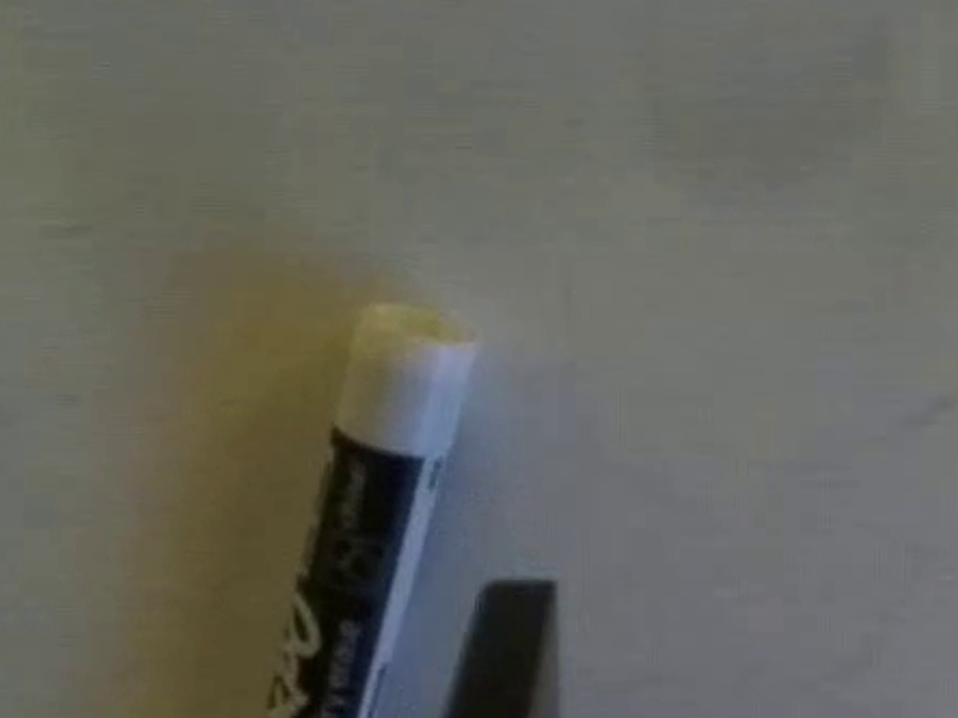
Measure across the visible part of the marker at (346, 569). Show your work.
Actual span ≈ 1.7 cm
Edges: (302, 559), (412, 584)
Span in pixels = √((412 - 302)² + (584 - 559)²) = 113 px
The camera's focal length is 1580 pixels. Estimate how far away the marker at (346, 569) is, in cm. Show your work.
Depth = focal length · actual span / span in pixels = 1580 · 1.7 / 113 = 23.8 cm
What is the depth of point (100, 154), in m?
0.241
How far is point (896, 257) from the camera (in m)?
0.241
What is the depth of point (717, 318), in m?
0.244
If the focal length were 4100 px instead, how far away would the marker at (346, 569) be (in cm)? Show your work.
Depth = focal length · actual span / span in pixels = 4100 · 1.7 / 113 = 61.7 cm
